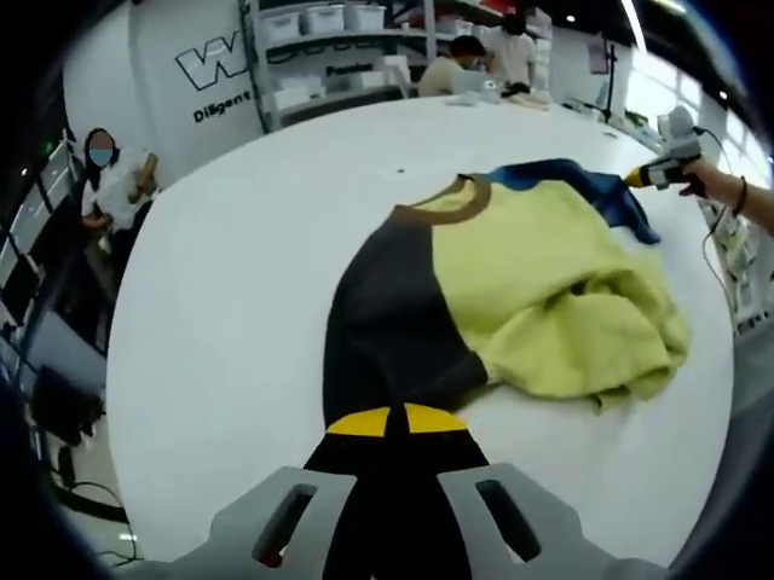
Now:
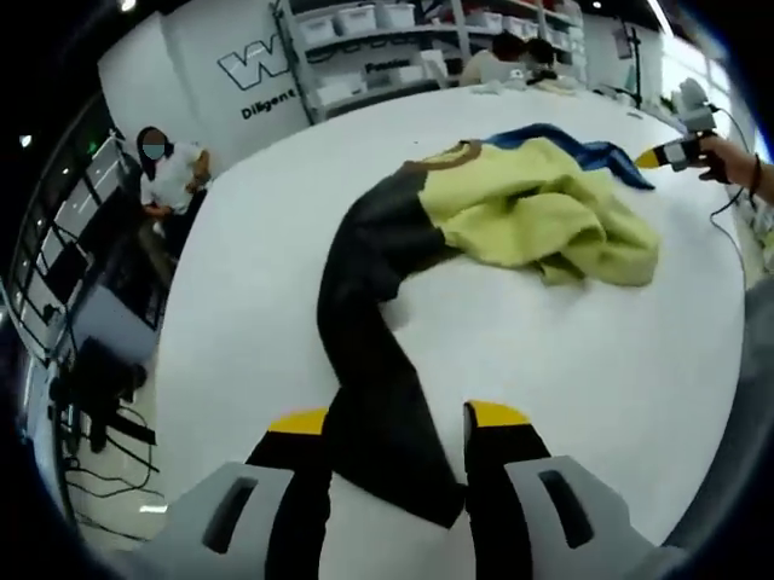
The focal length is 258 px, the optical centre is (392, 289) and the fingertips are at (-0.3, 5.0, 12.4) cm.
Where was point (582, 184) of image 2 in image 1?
[644, 284]
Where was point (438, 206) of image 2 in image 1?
[469, 312]
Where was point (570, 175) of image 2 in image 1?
[628, 269]
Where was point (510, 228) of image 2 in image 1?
[558, 342]
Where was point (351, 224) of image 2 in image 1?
[343, 323]
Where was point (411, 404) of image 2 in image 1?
out of view
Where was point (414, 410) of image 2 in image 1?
out of view
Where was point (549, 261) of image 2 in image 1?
[607, 392]
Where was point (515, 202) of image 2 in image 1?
[558, 298]
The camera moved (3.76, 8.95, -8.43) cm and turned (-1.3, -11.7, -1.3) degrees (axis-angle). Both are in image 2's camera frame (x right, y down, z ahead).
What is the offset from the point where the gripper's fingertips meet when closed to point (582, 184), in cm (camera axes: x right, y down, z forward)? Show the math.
In image 1: (644, 284)
Lens distortion: too large to triangulate
Depth ~ 16.0 cm
Right of the camera ~ 16.1 cm
Down from the camera ~ -8.9 cm
From the fingertips = (right, down, depth) - fingertips = (16.1, -8.9, 16.0) - (-0.3, 5.0, 12.4) = (16.4, -13.9, 3.6) cm
Between the fingers? no
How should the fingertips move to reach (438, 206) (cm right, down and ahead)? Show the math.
In image 1: (469, 312)
Lens distortion: small
With the camera's turn undone = (469, 312) rotated by (1.3, 11.7, 1.3) degrees = (530, 310)
Parallax in y = 310 - 206 = 104 px
Pixels from centre = 310 - 289 = 21 px
Depth = (focal length * move down - pixels from centre * move ahead) / parallax = (258 * 8.95 - 21 * (-8.43)) / 104 = (2309.1 - (-177.03)) / 104 = 2486.13 / 104 = 23.9 cm
Right of the camera ~ 4.5 cm
Down from the camera ~ -8.2 cm
From the fingertips = (right, down, depth) - fingertips = (4.5, -8.2, 23.9) - (-0.3, 5.0, 12.4) = (4.8, -13.2, 11.5) cm
Between the fingers? no
